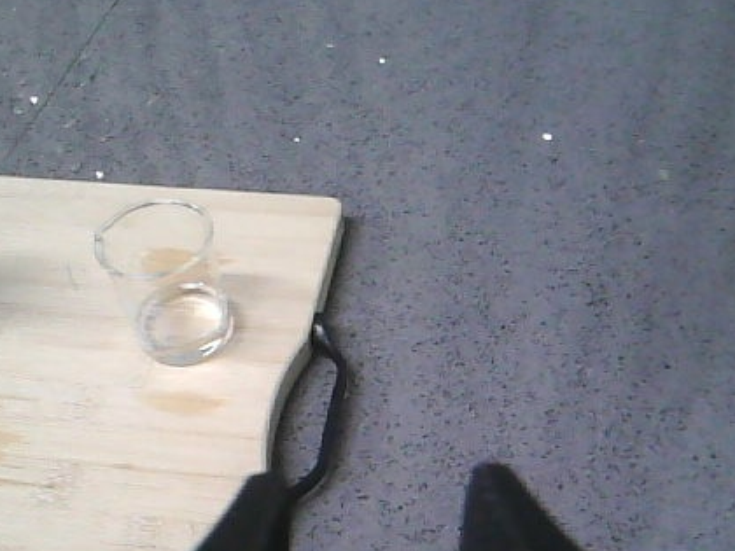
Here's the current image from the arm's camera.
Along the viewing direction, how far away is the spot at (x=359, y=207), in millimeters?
around 481mm
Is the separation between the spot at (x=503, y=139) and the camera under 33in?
yes
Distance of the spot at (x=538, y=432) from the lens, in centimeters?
around 37cm
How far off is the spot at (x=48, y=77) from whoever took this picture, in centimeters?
around 59cm
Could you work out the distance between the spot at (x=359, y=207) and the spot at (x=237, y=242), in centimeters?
around 8cm
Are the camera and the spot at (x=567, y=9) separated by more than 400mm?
yes
